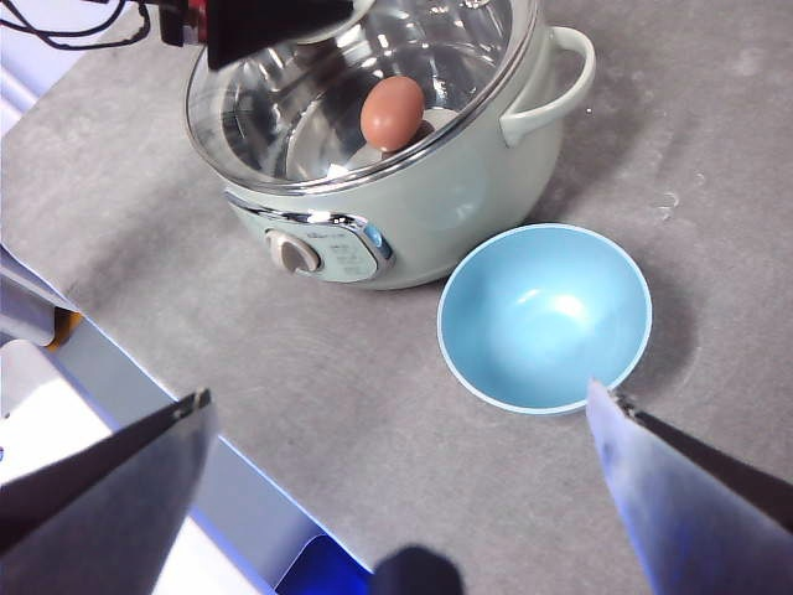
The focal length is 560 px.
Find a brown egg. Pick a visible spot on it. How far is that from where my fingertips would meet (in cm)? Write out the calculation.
Where the fingertips would meet: at (405, 403), depth ≈ 13.4 cm
Brown egg: at (393, 112), depth ≈ 39.3 cm
Forward = object depth − fingertip depth = 39.3 − 13.4 = 25.9 cm
Right of the fingertips ≈ -0.9 cm
Down from the fingertips ≈ -15.5 cm
Total distance = √(forward² + right² + down²) = √(25.9² + (-0.9)² + (-15.5)²) = 30.2 cm
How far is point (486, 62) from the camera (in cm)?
41.0
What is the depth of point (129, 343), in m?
0.489
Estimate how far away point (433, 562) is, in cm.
12.5
